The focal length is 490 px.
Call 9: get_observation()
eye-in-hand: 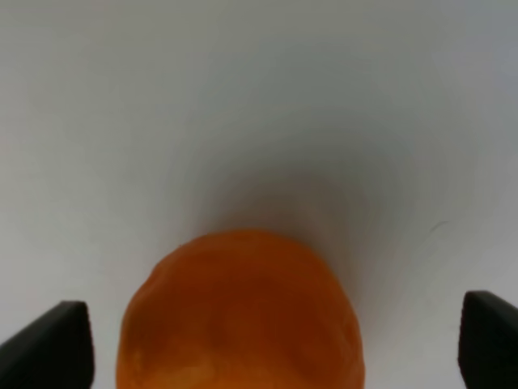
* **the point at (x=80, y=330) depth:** 11 cm
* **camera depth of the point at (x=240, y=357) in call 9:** 11 cm
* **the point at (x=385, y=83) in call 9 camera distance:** 15 cm
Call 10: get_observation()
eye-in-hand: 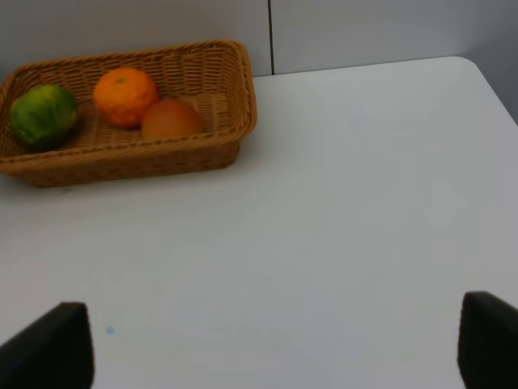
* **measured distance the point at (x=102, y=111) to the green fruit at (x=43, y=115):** 6 cm
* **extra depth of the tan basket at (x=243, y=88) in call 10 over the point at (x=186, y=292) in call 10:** 11 cm
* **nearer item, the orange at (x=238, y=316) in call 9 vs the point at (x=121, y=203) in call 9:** the orange at (x=238, y=316) in call 9
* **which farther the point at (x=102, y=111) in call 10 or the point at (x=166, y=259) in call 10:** the point at (x=102, y=111) in call 10
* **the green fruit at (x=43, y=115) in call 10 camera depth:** 53 cm
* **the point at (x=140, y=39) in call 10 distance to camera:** 61 cm
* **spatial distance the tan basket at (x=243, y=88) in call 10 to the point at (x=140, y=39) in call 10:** 16 cm
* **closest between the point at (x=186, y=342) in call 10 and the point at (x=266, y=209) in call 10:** the point at (x=186, y=342) in call 10
